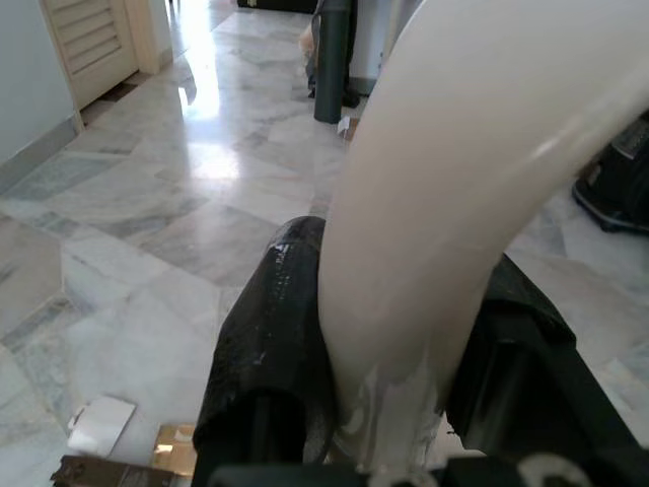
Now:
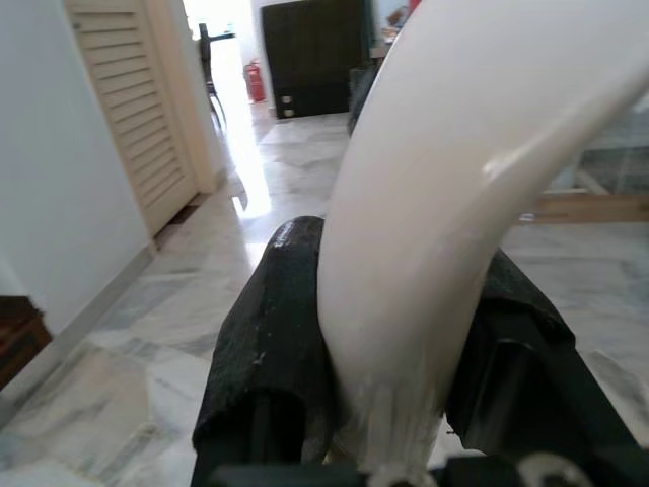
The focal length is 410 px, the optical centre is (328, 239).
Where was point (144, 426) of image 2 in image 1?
[55, 298]
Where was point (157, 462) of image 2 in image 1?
[66, 332]
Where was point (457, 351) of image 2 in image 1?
on the gripper
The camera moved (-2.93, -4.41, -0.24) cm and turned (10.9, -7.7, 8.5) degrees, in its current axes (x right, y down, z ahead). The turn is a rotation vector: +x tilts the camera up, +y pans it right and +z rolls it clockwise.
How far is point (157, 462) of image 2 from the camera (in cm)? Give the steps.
Same point in image 1: (66, 332)
Lens distortion: small
Corrected for the turn = (66, 332) rotated by (-10.9, 7.7, -8.5) degrees = (145, 443)
Shift in y = 443 − 462 = -19 px
Pixels from centre = 443 − 239 = 204 px
Depth = (focal length × move down − pixels from centre × move ahead) / shift = (410 × (-4.41) − 204 × (-0.24)) / (-19) = (-1808.1 − (-48.96)) / (-19) = -1759.14 / (-19) = 92.6 cm
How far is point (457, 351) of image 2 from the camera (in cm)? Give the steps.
Same point in image 1: it moves with the camera, so can't triangulate
Depth by eye ≈ 6.2 cm
